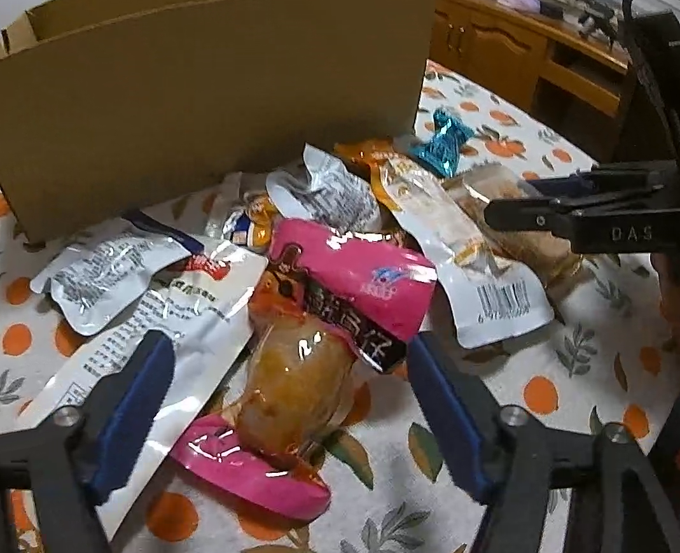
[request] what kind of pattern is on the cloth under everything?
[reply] it's a white cloth printed with orange fruit and leaves.
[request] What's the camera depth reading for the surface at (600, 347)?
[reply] 185 mm.
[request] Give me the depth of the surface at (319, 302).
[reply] 149 mm.
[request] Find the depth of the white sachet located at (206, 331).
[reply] 156 mm.
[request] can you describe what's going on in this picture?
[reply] a bunch of packaged snacks in shiny wrappers are piled on a patterned tablecloth in front of a cardboard box. dark gripper parts reach in from the edges, and there's wooden furniture in the background.
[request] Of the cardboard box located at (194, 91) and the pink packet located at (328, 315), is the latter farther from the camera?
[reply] No.
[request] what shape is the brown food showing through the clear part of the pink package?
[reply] it's a rounded, slightly lumpy oval.
